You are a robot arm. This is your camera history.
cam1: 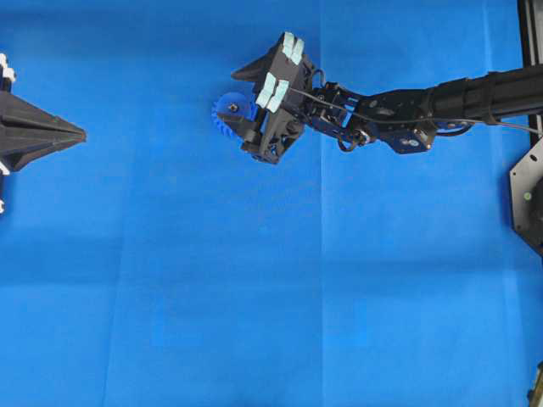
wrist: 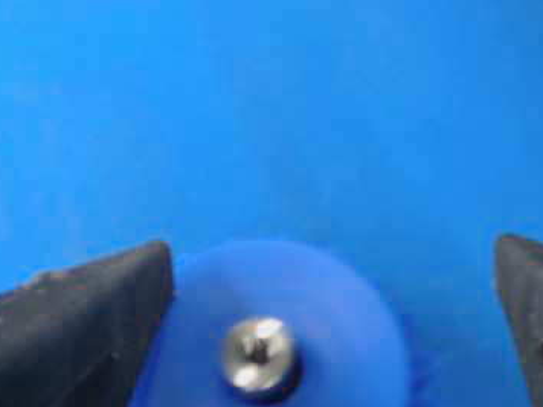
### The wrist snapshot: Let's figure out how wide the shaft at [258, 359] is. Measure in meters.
0.012 meters

